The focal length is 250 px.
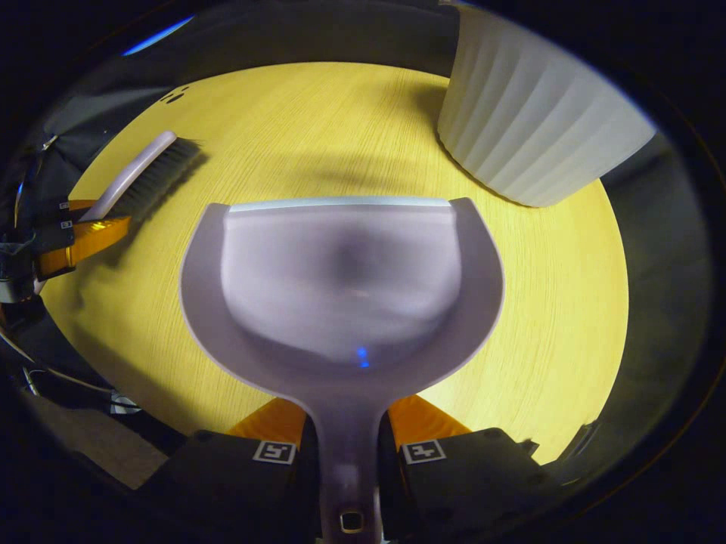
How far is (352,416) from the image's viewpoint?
3.70 inches

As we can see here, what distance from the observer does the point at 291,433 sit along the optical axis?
7.8 centimetres

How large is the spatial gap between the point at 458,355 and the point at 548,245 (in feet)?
0.625

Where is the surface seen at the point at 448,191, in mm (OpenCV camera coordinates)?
(85, -89, 214)

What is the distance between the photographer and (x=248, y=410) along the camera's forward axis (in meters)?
0.152

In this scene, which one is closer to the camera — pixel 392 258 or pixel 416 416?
pixel 416 416

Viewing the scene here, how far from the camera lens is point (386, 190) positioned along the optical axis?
21.0cm

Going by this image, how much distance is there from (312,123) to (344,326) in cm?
25.6

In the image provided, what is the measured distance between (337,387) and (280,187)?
0.643ft

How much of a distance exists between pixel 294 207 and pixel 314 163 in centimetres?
8.5

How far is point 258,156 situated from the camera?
8.44 inches

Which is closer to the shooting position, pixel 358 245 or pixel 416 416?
pixel 416 416

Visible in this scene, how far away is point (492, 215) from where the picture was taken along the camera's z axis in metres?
0.210

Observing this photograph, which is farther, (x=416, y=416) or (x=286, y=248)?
(x=286, y=248)

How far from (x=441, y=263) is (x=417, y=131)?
19.0cm

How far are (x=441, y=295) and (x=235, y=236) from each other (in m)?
0.162

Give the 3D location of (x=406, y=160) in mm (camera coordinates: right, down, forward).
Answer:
(46, -129, 221)

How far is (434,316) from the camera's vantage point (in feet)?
0.537

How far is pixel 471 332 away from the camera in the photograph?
13.2cm

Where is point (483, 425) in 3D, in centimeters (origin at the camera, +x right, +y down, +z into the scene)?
(11.3, 15.6, 15.6)

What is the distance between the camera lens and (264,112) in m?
0.237
